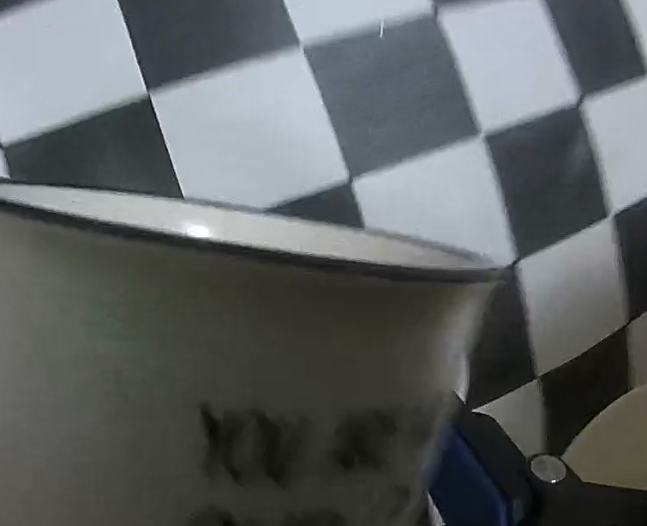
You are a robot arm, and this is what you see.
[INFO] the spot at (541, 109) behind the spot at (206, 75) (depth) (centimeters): 2.8
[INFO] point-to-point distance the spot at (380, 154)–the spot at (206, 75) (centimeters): 6.5
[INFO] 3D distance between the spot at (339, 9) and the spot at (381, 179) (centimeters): 6.2
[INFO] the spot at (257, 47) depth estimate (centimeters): 16.8
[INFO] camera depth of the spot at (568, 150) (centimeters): 19.7
